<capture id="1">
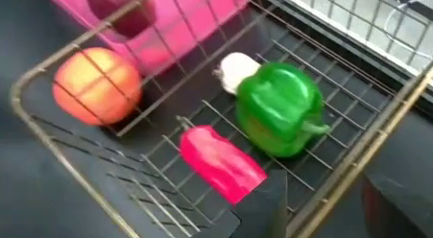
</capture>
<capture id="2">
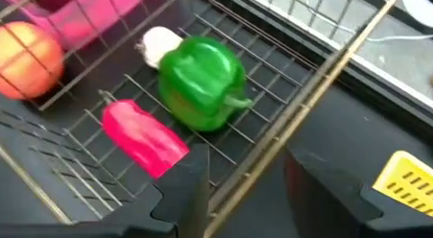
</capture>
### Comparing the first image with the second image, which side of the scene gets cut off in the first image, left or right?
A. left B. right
B

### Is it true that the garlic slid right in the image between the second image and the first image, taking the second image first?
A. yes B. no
A

